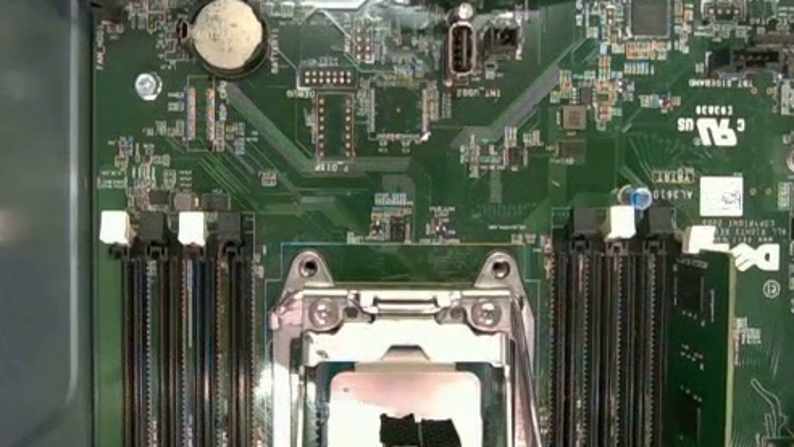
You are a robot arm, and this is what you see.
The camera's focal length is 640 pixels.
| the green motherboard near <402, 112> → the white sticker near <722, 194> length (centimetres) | 10 |
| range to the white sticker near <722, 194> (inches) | 8 |
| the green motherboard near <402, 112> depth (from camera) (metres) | 0.19 |
